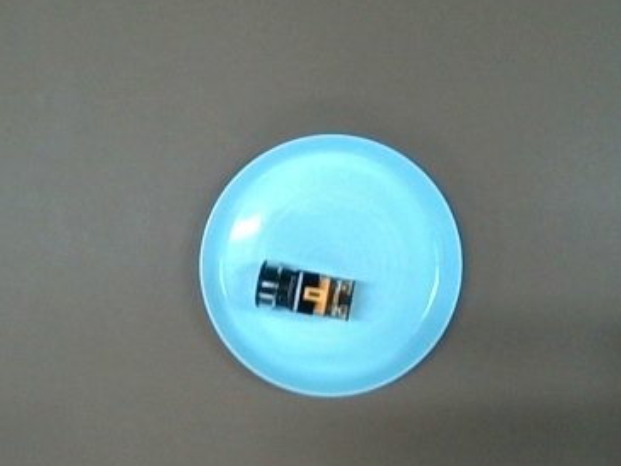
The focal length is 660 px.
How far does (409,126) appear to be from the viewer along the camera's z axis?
19.37 inches

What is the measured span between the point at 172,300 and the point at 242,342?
0.062 m

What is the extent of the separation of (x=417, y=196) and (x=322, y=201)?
0.068 metres

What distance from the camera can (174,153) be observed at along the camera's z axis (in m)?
0.492

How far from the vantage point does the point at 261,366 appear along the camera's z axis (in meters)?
0.470

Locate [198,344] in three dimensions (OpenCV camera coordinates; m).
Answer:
(-0.084, 0.084, 0.486)

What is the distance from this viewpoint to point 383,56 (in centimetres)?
49.4

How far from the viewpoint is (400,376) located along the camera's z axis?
484mm

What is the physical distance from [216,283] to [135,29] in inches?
7.72

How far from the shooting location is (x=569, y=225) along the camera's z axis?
488 millimetres

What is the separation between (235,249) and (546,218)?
227 millimetres

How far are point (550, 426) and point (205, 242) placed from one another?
287mm

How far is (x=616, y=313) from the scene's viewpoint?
48.5 centimetres

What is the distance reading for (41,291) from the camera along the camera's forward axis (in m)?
0.487

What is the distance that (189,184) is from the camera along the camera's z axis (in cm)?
49.1

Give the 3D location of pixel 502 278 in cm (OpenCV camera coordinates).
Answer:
(14.0, 3.4, 48.7)

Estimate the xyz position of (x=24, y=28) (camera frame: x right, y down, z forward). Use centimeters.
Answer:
(-21.3, -15.2, 49.6)

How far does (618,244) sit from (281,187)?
0.247 meters
